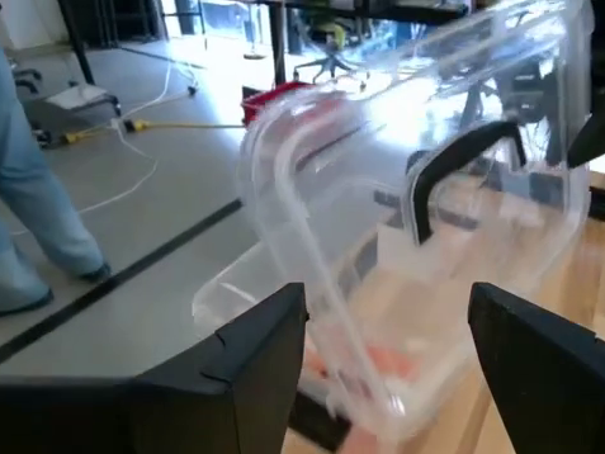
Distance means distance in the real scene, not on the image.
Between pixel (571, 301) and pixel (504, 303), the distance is 0.51 m.
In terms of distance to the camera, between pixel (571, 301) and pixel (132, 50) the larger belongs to pixel (132, 50).
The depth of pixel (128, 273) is 1.69 m.
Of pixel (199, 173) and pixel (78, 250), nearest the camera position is pixel (78, 250).
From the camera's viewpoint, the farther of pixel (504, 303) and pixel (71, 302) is pixel (71, 302).
